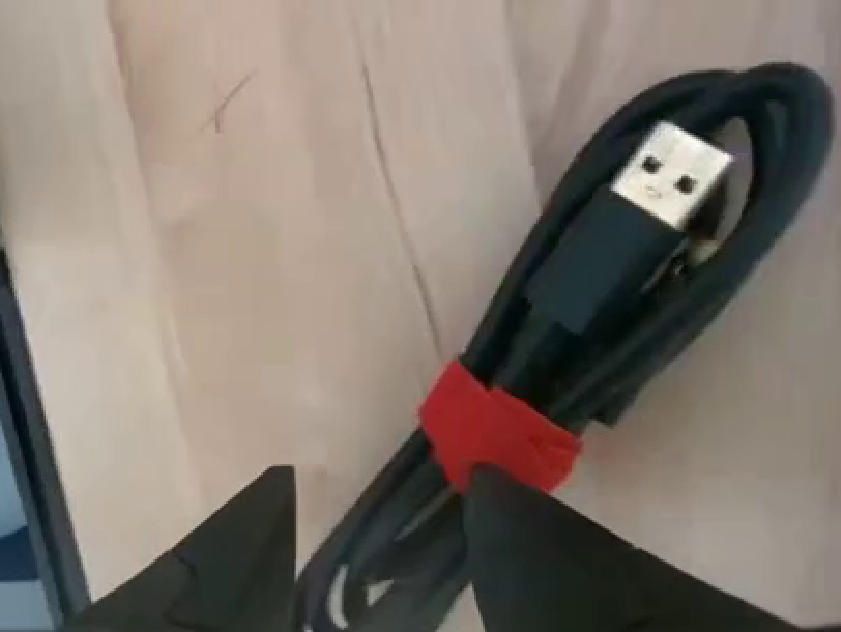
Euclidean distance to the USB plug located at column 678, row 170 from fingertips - 2.6 inches
